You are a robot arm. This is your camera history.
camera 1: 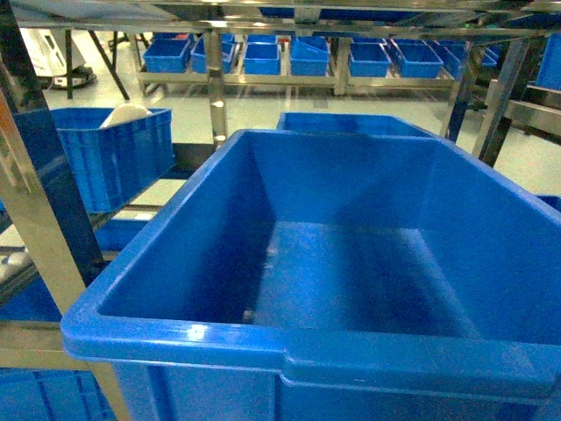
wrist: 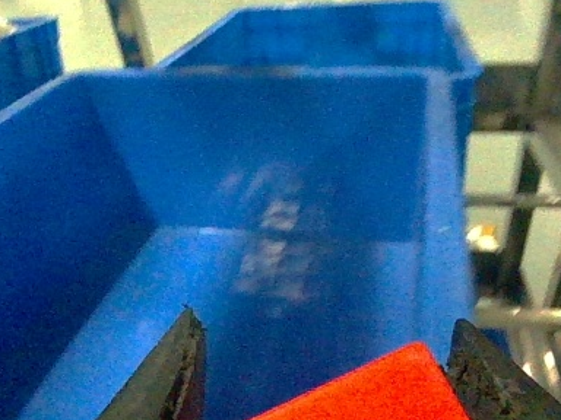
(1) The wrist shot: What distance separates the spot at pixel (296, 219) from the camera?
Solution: 57.7 cm
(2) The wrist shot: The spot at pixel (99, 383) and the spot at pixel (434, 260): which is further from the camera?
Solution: The spot at pixel (99, 383)
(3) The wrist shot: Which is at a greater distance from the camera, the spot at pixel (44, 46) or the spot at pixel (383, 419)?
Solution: The spot at pixel (44, 46)
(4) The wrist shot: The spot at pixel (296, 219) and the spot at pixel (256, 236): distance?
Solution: 4.6 cm
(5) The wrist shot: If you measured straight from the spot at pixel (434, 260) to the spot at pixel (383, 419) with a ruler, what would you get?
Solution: 19.4 cm
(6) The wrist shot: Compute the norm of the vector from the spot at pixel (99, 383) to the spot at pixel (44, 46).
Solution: 70.0 cm
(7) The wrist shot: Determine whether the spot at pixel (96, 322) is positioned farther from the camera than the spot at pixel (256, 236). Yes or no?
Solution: No
